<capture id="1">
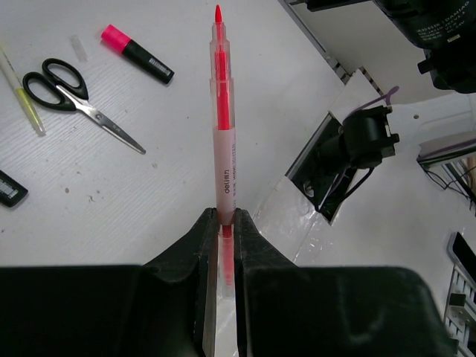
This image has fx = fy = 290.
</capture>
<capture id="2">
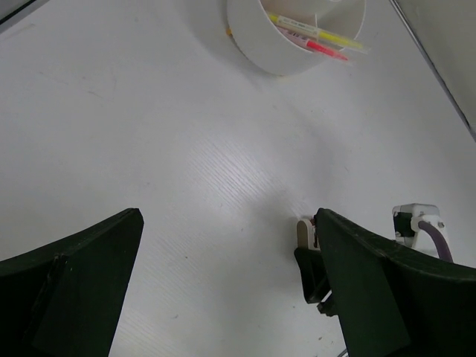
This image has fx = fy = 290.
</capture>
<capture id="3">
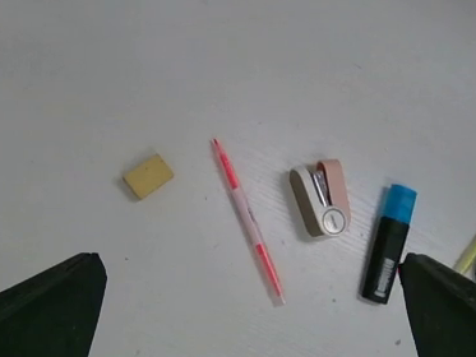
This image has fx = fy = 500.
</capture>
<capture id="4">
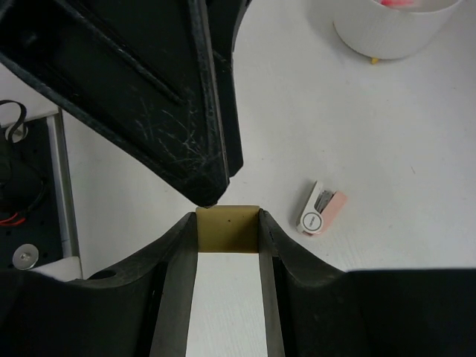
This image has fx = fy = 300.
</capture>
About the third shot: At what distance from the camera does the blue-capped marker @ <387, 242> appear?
The camera is 16.5 in from the blue-capped marker @ <387, 242>.
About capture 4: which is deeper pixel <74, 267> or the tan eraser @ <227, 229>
pixel <74, 267>
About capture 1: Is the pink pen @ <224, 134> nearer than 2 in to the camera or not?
No.
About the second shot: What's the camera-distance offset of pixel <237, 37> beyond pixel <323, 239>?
8.0 in behind.
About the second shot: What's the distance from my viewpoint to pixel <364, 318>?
Maybe 3.7 in.
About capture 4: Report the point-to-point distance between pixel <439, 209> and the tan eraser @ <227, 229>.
Straight line: 12.8 in.
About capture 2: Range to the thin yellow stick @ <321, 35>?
Looks like 12.0 in.
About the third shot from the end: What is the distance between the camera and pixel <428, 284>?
That's 2.4 in.
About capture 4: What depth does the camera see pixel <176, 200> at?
About 14.3 in from the camera.
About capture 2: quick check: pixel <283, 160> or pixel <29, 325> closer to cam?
It looks like pixel <29, 325> is nearer.
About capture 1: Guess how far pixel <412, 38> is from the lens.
8.3 in.
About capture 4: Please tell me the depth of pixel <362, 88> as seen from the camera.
The depth is 16.1 in.
